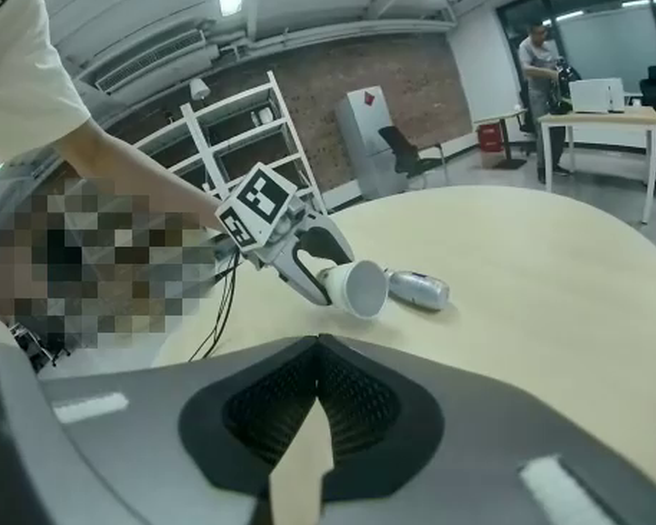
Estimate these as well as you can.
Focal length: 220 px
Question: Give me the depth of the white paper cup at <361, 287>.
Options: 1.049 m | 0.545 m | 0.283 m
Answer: 0.283 m

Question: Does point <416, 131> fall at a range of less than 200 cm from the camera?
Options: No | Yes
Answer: No

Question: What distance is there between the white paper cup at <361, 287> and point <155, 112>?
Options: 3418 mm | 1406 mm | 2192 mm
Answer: 3418 mm

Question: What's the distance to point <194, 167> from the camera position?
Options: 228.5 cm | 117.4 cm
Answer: 228.5 cm

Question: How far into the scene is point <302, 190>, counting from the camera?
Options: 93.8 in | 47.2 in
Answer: 93.8 in

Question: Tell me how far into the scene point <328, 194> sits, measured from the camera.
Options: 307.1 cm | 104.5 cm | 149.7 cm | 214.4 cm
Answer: 307.1 cm

